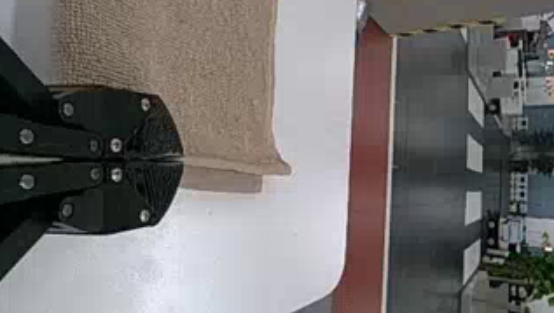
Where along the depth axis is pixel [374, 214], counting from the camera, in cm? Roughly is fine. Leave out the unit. 278
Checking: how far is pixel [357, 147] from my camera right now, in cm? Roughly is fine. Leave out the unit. 250
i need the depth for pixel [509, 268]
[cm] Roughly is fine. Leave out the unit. 731
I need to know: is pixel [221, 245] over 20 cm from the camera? Yep.
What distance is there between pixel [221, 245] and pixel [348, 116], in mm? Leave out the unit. 227
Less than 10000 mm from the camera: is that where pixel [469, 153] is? Yep.
